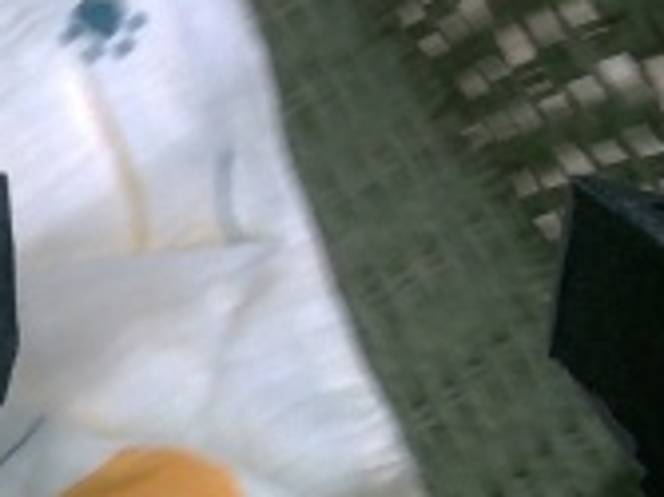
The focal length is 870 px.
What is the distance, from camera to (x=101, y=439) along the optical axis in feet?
0.534

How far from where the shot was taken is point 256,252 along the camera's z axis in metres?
0.193

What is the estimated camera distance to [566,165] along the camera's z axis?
0.686 feet

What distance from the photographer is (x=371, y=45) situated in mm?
223

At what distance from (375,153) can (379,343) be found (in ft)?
0.155

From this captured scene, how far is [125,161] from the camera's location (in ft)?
0.572

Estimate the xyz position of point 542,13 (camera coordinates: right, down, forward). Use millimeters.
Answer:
(44, -49, 185)

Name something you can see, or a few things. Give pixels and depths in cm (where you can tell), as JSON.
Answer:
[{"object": "cloth", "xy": [25, 240]}, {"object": "basket wall", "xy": [566, 37], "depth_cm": 18.4}]

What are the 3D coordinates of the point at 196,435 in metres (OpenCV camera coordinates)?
(-0.028, 0.038, 0.176)

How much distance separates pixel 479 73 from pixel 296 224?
58mm

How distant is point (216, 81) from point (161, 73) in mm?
16

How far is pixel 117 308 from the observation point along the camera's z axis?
0.170 m

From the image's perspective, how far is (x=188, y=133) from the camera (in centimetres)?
18.2

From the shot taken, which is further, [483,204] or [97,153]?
[483,204]

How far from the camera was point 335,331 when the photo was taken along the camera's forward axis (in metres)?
0.206

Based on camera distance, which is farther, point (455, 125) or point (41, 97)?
point (455, 125)

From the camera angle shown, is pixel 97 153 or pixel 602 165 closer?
pixel 97 153

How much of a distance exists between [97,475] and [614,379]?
10.3 centimetres
